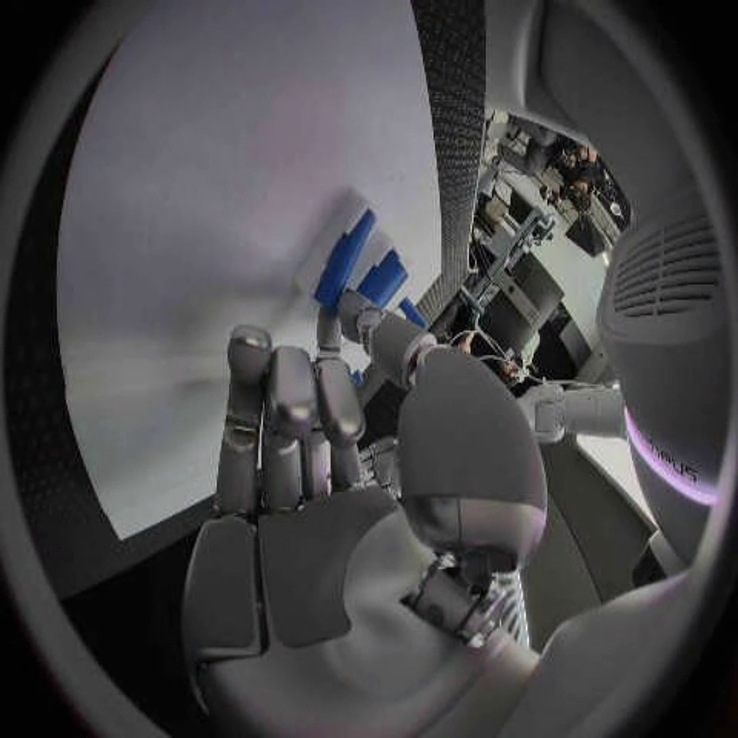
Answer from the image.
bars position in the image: 351,260
